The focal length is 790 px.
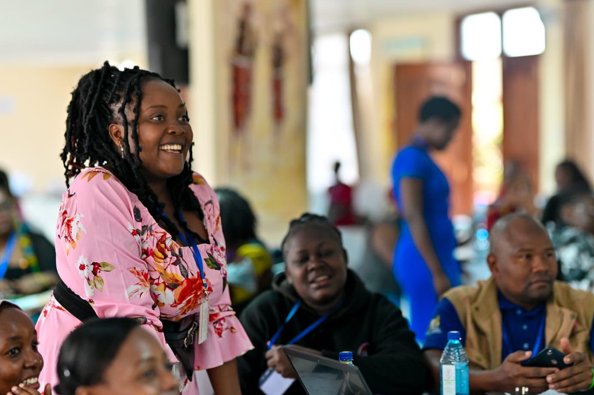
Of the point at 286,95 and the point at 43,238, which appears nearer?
the point at 43,238

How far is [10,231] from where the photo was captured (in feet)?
15.8

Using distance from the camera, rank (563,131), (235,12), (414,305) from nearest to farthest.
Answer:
(414,305) < (235,12) < (563,131)

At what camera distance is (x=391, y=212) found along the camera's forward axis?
23.8 feet

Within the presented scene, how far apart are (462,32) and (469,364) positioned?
9.35m

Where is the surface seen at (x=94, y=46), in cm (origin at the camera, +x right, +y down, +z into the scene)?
(-376, -282, 1474)

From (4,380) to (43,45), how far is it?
13.6 m

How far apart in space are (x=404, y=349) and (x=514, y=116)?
8.77 metres

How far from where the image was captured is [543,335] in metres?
2.77

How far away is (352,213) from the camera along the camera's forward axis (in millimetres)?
8749

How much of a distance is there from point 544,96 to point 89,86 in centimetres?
943

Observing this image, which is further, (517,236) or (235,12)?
(235,12)

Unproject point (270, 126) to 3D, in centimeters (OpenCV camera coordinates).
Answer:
(-22, -59, 660)

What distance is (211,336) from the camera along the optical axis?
2218mm

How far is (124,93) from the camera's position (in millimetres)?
2082

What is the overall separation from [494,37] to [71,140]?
32.2 ft

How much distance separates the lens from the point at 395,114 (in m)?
11.4

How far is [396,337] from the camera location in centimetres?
283

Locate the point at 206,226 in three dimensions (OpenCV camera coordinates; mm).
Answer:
(-258, 83, 2251)

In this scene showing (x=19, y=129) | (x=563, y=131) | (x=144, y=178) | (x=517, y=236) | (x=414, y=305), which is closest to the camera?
(x=144, y=178)

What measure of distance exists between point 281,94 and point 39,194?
13.6m

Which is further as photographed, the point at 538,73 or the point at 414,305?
the point at 538,73

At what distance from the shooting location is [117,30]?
490 inches
